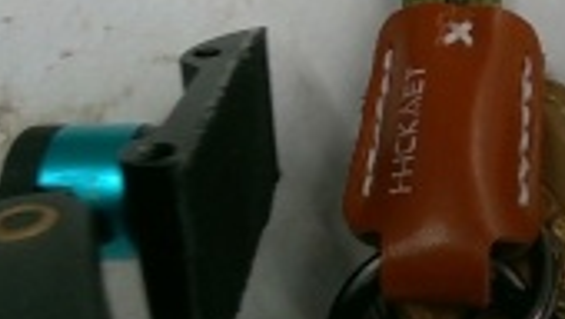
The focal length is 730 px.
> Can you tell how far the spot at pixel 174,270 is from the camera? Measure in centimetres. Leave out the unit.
7.0
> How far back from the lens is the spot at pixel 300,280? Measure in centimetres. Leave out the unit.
10.0
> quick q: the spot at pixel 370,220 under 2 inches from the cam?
nope
